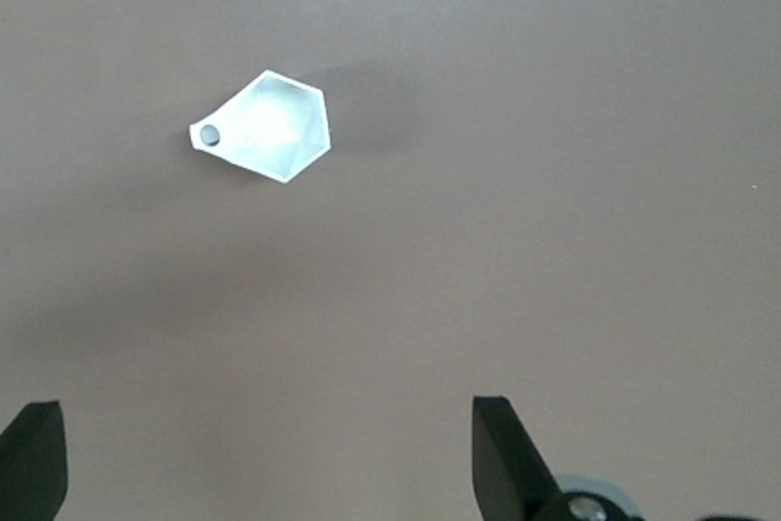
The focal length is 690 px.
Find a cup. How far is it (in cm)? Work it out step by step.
Location: (268, 127)
Opposite edges: (228, 162), (321, 92)
Size in pixels = sqrt((321 - 228)^2 + (162 - 92)^2) = 116 px
Physical size: about 10.1 cm
Distance from the camera = focal length * physical size / size in pixels = 690 * 10.1 / 116 = 60.1 cm
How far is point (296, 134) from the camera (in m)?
0.615
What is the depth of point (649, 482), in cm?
68.1
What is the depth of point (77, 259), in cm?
64.6
